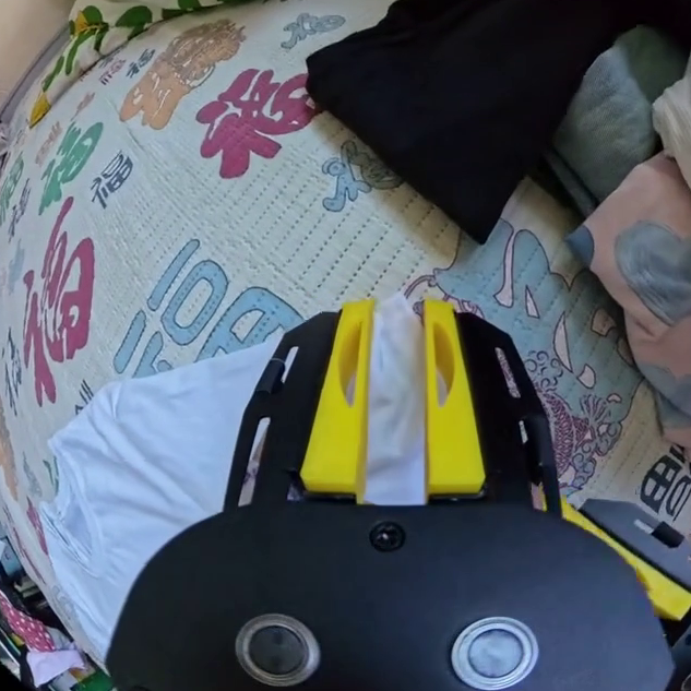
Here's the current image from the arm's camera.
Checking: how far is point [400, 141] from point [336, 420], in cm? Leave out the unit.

15.3

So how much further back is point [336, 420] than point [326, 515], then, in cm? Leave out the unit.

2.3

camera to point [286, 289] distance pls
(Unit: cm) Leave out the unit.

18.9

